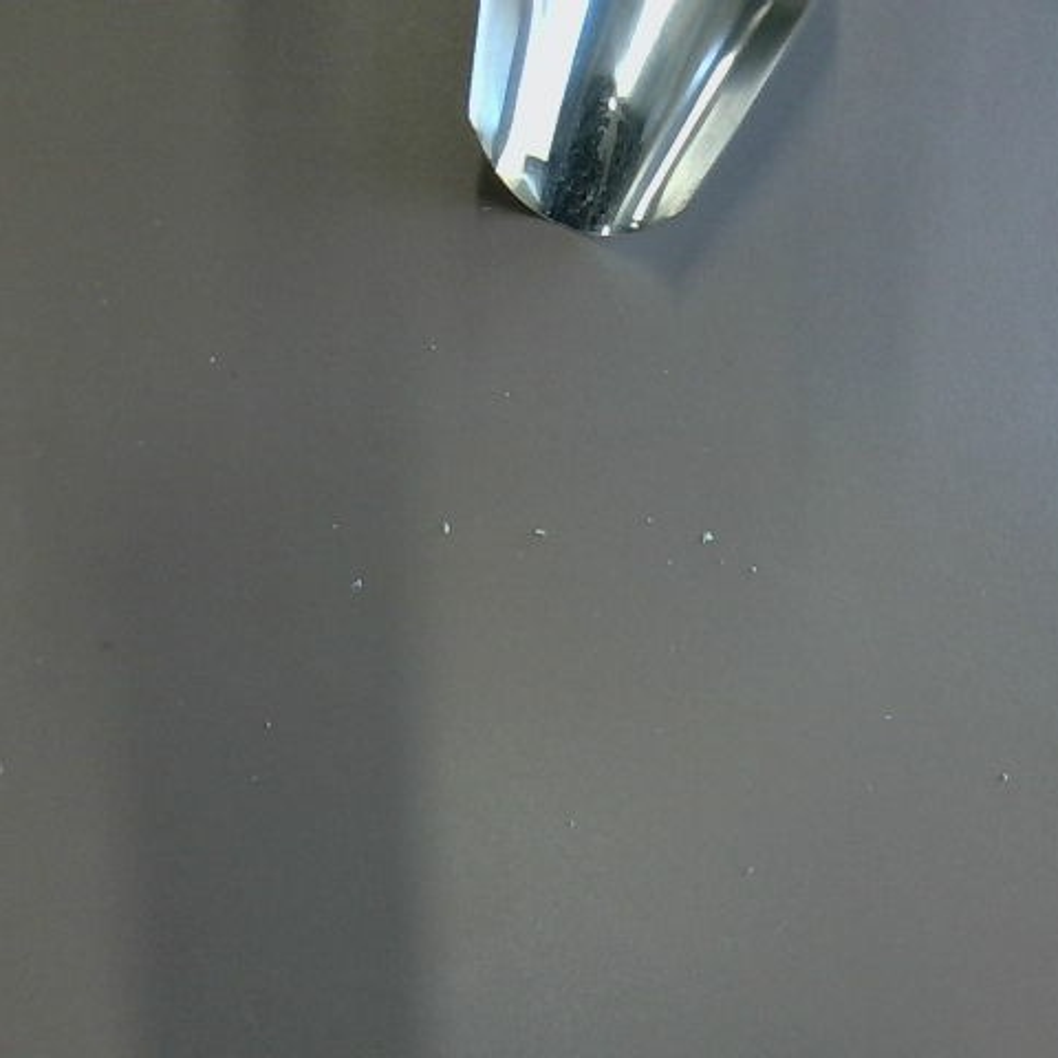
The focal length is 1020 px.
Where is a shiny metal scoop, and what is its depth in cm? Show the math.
Pixel: (609, 104)
Edge pixels: (470, 117), (743, 117)
Span in the image = 743 - 470 = 273 px
True span ≈ 7.8 cm
Depth = focal length · true span / span in the image = 1020 · 7.8 / 273 = 29.1 cm
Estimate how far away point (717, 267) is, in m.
0.313
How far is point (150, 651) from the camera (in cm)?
31.3
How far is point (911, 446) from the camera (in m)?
0.318
